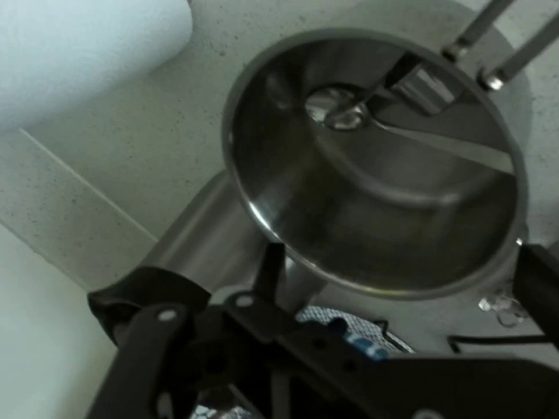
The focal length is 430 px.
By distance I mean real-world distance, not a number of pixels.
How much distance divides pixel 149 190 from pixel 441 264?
15.08 inches

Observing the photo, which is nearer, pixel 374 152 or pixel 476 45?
pixel 476 45

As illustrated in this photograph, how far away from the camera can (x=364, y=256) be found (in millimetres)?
305

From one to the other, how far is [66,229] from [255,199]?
370 mm

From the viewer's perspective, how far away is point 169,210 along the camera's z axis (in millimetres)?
545

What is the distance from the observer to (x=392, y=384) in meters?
0.07

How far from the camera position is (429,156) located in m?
0.31

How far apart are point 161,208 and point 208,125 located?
0.572 feet

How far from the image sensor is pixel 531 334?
0.37 meters

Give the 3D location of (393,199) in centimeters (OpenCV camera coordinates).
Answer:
(9.2, -0.8, 33.7)

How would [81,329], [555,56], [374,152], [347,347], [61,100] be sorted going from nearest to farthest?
[347,347], [555,56], [61,100], [374,152], [81,329]

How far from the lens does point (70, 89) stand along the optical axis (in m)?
0.28

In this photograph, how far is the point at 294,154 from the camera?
0.33 metres

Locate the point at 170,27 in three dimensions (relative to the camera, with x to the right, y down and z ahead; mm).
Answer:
(-81, -138, 331)

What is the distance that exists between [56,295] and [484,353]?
48.0 cm

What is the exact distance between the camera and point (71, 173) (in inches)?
23.44

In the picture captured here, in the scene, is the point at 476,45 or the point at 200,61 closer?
the point at 476,45

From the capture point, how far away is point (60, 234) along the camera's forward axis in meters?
0.56

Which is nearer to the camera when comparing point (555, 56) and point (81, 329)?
point (555, 56)

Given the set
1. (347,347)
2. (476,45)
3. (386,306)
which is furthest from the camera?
(386,306)

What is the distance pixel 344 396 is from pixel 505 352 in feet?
1.30

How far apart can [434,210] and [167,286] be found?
20.4 centimetres

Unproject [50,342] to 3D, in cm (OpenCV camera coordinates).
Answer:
(-25.5, 14.9, 50.5)
